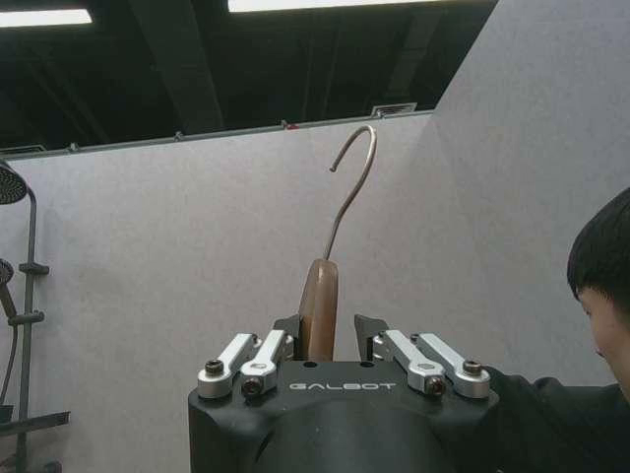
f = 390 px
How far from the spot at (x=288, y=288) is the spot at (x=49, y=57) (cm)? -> 338.8cm.
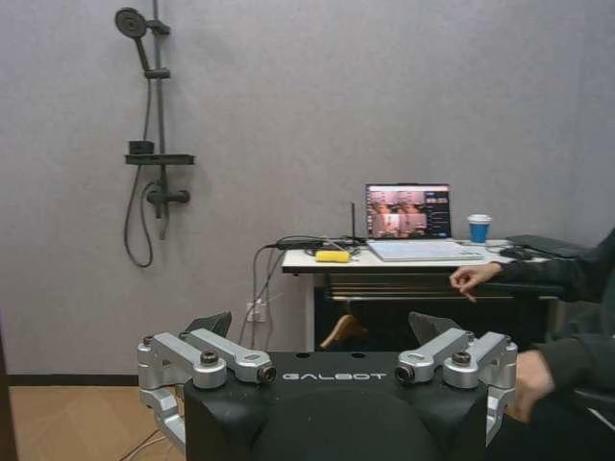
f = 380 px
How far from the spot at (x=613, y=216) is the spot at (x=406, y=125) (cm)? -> 87.5cm.
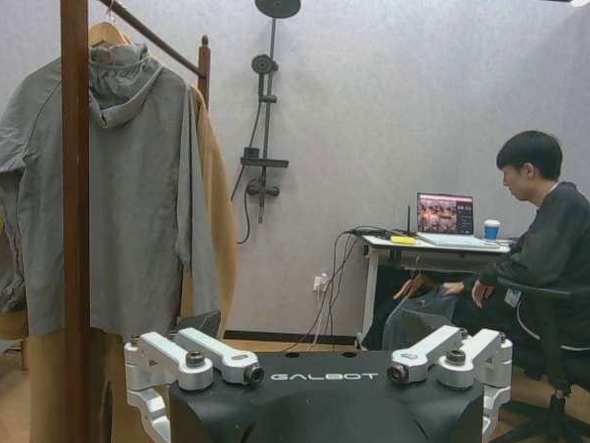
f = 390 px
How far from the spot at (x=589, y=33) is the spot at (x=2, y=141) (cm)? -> 288.8cm.
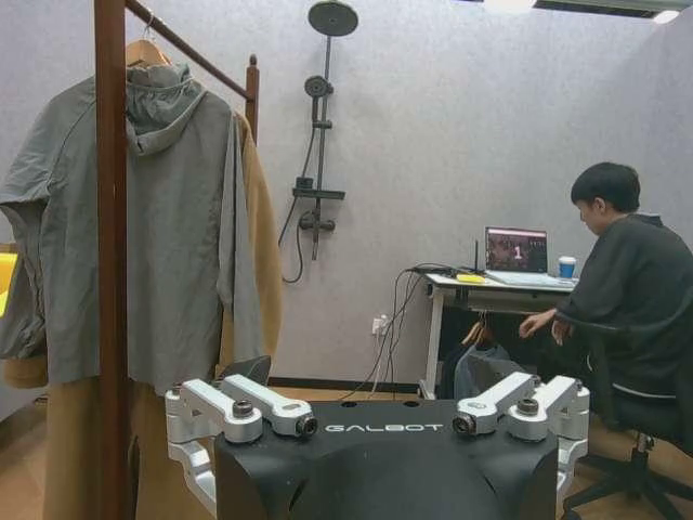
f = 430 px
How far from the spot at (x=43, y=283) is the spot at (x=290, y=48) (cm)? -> 182.0cm.
